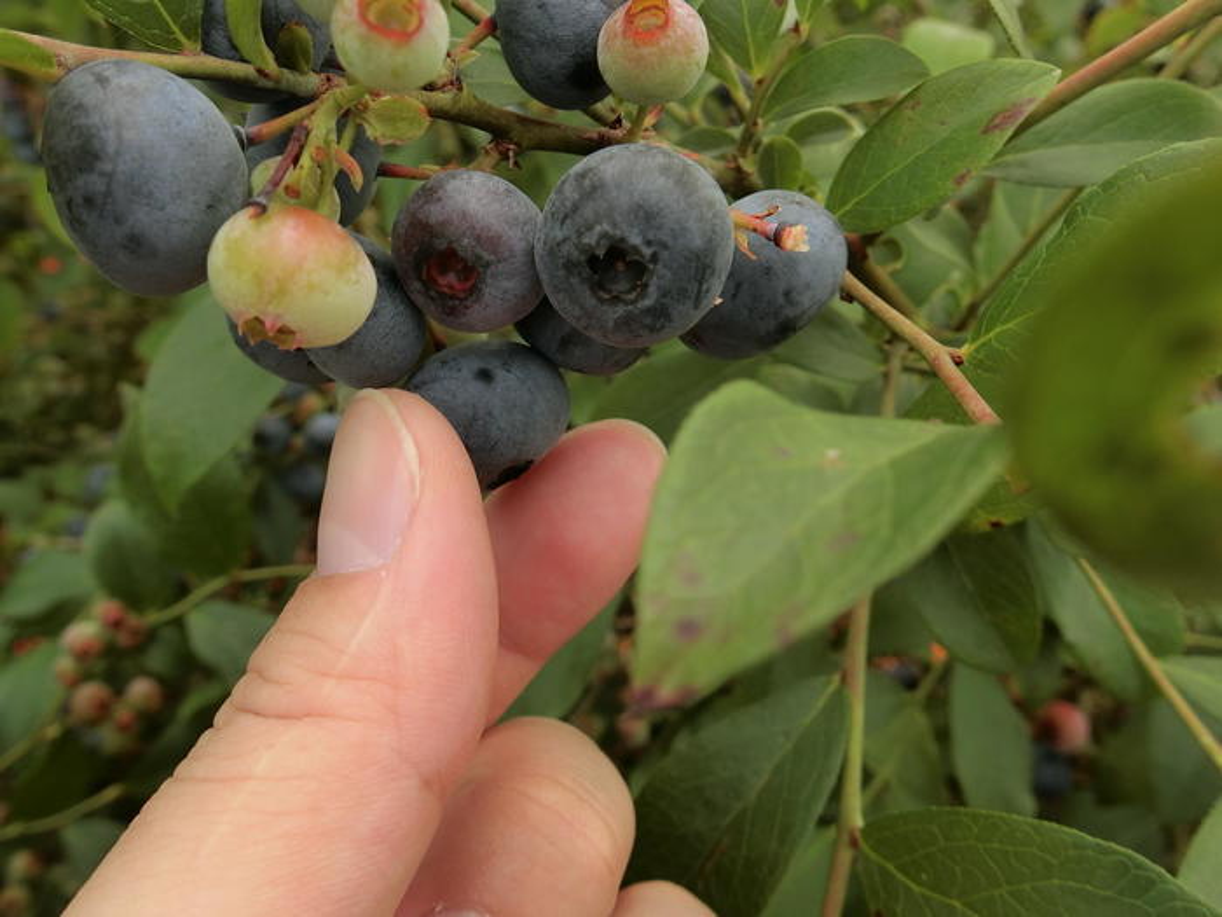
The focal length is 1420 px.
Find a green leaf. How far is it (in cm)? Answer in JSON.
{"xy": [786, 526], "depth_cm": 8.1}
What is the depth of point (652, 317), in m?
0.106
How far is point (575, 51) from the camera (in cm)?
11.8
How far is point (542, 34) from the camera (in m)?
0.117
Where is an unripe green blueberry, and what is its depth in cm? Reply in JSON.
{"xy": [290, 276], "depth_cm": 10.0}
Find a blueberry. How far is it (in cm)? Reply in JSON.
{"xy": [140, 173], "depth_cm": 10.1}
